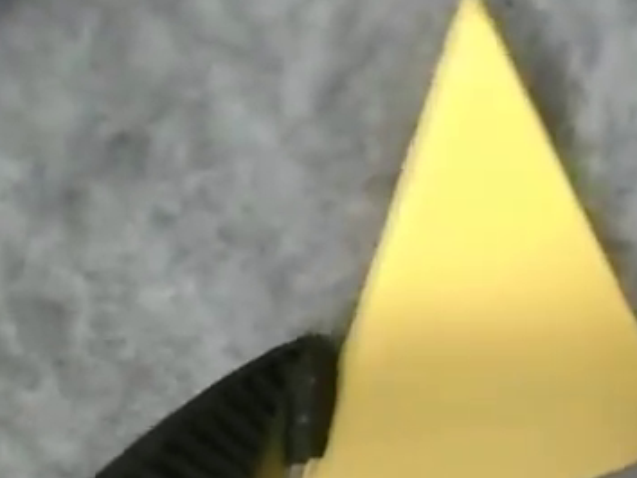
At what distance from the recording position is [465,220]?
0.10m

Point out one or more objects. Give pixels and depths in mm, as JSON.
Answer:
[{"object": "yellow triangle", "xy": [483, 317], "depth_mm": 106}]

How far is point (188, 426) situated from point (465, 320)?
0.123 ft

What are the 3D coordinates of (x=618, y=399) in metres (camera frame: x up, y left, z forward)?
(-0.022, -0.041, 0.110)

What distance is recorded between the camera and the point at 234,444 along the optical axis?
3.96 inches

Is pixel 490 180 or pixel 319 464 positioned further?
pixel 319 464

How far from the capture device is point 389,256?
0.339 feet

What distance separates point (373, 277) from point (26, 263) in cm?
4.7

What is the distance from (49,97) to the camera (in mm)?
101

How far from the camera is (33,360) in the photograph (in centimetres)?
12.0

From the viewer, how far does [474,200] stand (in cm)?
9.8

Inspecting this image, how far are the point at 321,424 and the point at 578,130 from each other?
52 millimetres

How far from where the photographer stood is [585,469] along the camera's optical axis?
116 millimetres

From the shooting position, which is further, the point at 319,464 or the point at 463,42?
the point at 319,464

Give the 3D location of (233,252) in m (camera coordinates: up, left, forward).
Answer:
(-0.002, 0.011, 0.110)

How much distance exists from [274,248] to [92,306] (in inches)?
1.06

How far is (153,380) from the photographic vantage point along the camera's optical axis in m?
0.12
